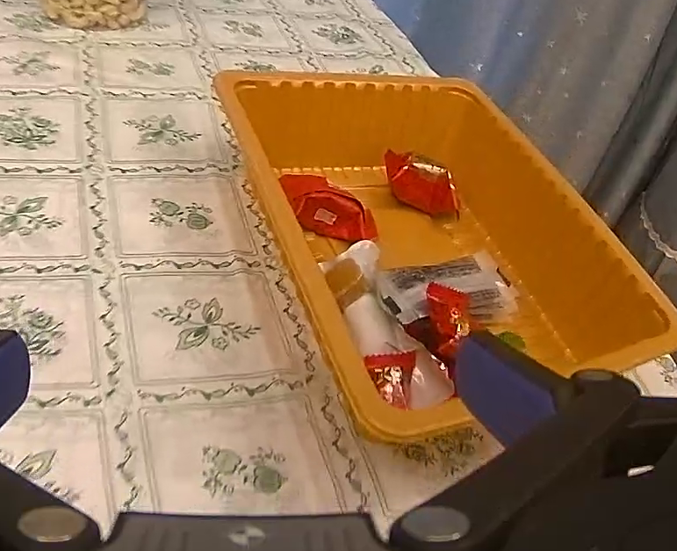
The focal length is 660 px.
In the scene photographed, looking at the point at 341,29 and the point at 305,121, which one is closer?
the point at 305,121

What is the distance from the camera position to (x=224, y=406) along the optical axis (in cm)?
30.8

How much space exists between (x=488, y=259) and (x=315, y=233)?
4.38 inches

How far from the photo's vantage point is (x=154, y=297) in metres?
0.342

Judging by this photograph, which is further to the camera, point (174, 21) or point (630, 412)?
point (174, 21)

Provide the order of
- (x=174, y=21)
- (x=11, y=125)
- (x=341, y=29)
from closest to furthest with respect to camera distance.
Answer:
1. (x=11, y=125)
2. (x=174, y=21)
3. (x=341, y=29)

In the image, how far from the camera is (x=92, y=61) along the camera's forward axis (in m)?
0.479

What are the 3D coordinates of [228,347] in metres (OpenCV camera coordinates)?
(-0.055, 0.037, 0.333)

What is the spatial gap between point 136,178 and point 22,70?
0.151 m

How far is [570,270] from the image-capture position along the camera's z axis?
40.3 centimetres

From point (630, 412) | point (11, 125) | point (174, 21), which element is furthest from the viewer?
point (174, 21)

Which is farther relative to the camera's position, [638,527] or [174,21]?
[174,21]

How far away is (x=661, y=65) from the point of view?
1.236 meters

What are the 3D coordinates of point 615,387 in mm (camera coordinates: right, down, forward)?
(45, 19, 98)

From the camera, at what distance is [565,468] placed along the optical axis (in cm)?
7.8

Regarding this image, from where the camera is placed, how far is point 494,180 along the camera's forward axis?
459 millimetres

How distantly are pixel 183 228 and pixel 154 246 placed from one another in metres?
0.024

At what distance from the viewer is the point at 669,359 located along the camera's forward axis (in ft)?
1.369

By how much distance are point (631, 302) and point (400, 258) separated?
0.493ft

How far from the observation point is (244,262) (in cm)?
38.0

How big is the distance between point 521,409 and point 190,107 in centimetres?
41.3

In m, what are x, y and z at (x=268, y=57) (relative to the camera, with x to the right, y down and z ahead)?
(-0.061, -0.194, 0.563)

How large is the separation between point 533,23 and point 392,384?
106.9cm
